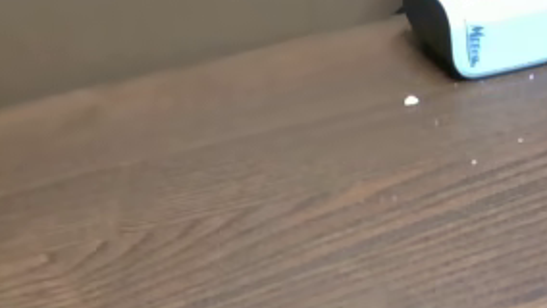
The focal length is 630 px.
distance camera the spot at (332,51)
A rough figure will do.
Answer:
597 mm.
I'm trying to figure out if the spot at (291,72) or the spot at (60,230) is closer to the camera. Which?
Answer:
The spot at (60,230).
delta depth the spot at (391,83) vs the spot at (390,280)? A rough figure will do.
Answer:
183 mm.
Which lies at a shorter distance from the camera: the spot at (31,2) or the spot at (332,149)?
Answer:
The spot at (332,149).
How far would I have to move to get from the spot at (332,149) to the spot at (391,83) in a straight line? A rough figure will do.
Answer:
103 mm.
